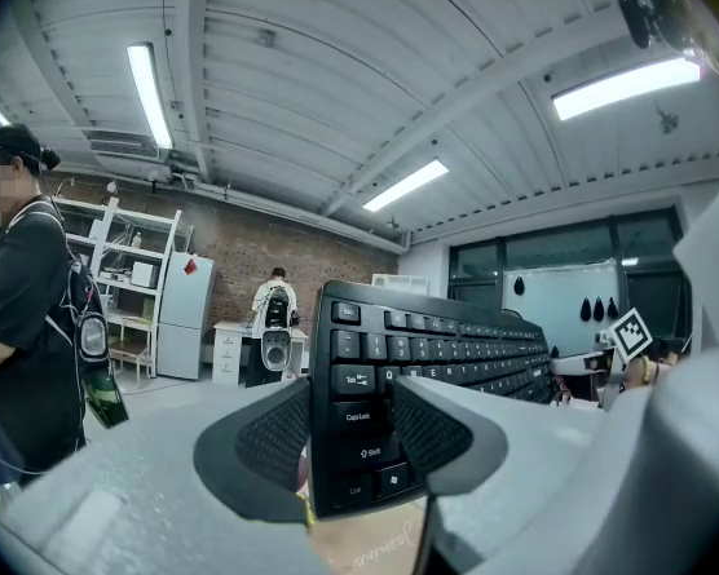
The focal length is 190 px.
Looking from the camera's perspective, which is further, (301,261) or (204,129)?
(301,261)

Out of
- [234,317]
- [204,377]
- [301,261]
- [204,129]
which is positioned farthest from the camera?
[301,261]

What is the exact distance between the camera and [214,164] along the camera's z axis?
2.13m

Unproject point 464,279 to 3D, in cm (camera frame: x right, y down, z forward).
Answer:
(191.5, -13.7, 330.5)

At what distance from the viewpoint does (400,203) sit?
2915 mm

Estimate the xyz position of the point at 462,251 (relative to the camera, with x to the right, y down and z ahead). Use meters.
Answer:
(1.992, -0.698, 3.501)

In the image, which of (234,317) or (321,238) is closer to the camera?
(234,317)

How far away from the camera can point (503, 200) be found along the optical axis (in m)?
2.30

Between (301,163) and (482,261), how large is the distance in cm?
327.2

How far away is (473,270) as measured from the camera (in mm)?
3256

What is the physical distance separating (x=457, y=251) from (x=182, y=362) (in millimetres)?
4716

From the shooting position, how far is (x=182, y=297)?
72.28 inches

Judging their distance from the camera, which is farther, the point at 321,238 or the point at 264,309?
the point at 321,238

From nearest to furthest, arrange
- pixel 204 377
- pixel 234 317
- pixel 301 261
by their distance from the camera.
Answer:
pixel 204 377, pixel 234 317, pixel 301 261

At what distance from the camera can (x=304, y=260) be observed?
3280 millimetres

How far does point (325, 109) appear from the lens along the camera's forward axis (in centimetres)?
139.4

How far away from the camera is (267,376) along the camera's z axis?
80.55 inches

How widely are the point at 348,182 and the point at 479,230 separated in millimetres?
2160

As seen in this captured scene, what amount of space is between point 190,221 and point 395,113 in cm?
308.2

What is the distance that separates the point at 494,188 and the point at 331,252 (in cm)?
279.0

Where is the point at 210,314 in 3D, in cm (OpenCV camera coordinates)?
(-221.9, 41.4, 247.9)

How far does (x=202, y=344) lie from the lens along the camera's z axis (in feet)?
6.89

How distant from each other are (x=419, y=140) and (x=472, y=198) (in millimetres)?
1487
